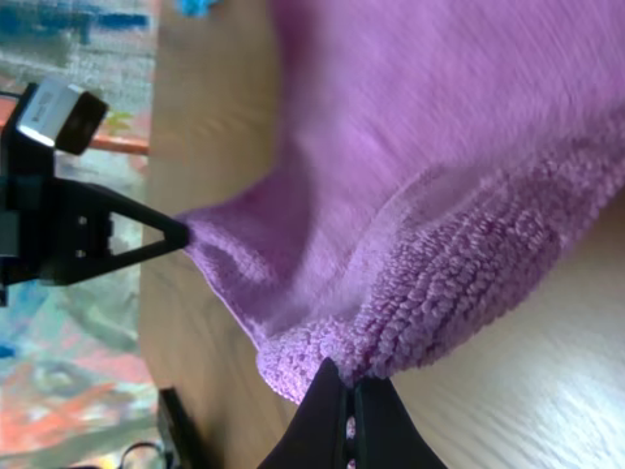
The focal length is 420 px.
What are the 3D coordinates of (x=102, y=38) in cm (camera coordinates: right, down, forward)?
(-52.0, -48.7, 108.1)

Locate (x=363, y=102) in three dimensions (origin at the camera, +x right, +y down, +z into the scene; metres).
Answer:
(0.032, -0.081, 0.257)

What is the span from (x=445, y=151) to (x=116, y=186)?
1.126m

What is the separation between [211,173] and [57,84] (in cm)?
25.9

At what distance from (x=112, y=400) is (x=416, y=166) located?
4.421ft

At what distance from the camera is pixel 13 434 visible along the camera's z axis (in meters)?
1.182

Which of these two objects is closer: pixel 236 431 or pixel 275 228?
pixel 275 228

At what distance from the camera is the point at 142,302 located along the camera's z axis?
0.938 meters

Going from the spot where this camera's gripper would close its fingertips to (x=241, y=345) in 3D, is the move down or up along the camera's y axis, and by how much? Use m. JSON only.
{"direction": "down", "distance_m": 0.076}

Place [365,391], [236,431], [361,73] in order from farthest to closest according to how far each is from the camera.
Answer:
[236,431], [361,73], [365,391]

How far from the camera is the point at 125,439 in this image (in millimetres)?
1319

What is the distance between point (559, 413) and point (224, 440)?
0.401 metres

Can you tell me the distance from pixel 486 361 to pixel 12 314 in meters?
1.267

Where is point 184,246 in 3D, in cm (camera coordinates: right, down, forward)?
(-8.6, 0.8, 29.2)

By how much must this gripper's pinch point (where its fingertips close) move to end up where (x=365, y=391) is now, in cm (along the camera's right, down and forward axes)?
(0.2, -0.7, -2.1)

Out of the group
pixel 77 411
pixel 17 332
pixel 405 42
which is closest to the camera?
pixel 405 42

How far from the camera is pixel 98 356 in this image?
4.063 feet

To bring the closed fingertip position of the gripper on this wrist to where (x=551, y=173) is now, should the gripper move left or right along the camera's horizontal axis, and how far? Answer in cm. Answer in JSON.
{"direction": "right", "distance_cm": 6.9}

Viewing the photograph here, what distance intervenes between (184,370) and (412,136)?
0.524 metres

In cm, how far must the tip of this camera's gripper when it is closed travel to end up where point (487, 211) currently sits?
6.2

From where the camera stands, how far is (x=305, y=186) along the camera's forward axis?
0.310 meters

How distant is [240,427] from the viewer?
0.425 meters

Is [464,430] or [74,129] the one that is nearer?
[464,430]

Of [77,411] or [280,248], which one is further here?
[77,411]

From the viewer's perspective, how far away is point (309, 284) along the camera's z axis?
0.258m

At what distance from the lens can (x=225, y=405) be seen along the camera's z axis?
18.29 inches

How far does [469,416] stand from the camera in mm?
183
